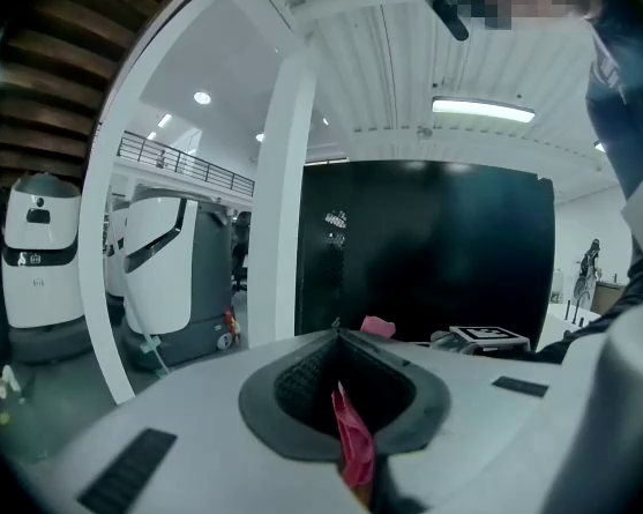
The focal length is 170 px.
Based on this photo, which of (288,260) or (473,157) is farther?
(473,157)

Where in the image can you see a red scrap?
(352,445)

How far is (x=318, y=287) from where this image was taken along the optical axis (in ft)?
0.820

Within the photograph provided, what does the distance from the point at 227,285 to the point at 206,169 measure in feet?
21.779

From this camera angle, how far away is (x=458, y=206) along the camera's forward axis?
175 millimetres

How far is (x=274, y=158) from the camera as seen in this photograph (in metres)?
1.010

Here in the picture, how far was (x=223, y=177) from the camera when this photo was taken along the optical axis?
6197mm

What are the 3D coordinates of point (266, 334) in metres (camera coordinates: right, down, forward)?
(-0.374, 0.521, 1.113)

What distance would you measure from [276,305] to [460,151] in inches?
147.86

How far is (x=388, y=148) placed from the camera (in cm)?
273.8

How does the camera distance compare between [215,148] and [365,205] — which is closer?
[365,205]

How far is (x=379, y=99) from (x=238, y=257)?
2648 mm

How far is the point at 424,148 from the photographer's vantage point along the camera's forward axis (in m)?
2.495

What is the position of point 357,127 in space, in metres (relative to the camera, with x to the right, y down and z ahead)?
(0.531, -2.014, 2.271)

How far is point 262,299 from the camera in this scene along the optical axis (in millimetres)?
1098

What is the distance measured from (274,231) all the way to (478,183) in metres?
0.993

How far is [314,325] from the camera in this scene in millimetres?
258
